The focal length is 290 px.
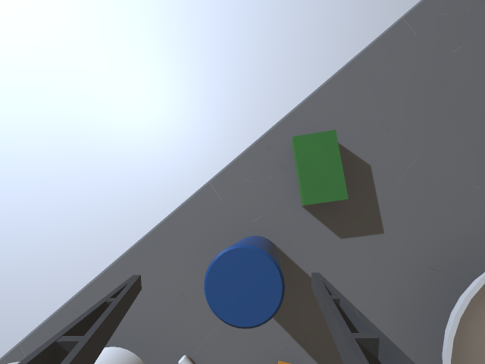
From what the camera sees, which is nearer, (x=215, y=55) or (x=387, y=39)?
(x=387, y=39)

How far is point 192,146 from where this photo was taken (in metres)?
1.01

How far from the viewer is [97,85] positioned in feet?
3.54

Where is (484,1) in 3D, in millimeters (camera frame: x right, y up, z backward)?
(189, 141, -230)

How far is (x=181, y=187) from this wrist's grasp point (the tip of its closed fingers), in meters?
0.87

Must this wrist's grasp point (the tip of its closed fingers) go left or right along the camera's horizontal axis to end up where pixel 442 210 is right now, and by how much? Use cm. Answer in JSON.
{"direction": "right", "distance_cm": 15.4}

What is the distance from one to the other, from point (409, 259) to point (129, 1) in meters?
1.28

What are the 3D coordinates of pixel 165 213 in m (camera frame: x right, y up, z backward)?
(-0.261, -0.106, -0.990)

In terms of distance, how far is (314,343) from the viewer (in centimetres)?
21.4

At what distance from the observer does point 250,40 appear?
3.388 ft

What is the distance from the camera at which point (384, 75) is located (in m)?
0.23

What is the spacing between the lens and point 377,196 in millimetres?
221

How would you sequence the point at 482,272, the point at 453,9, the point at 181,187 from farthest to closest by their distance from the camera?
the point at 181,187
the point at 453,9
the point at 482,272

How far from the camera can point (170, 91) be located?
3.423 ft

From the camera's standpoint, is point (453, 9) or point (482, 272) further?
point (453, 9)

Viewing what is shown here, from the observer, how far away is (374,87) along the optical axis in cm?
23.2

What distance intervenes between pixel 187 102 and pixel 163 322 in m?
0.90

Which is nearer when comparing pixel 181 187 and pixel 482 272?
pixel 482 272

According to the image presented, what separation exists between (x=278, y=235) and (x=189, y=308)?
8.9 cm

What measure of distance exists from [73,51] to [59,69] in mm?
89

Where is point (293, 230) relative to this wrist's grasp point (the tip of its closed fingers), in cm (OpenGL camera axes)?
(4.7, 1.2, -8.1)

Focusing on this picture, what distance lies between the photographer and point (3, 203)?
1065 millimetres

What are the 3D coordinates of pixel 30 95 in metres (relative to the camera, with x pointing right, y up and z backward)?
(-0.797, 0.324, -1.108)

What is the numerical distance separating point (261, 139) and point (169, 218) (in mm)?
98

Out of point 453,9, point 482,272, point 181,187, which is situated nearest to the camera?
point 482,272

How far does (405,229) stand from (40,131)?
4.088ft
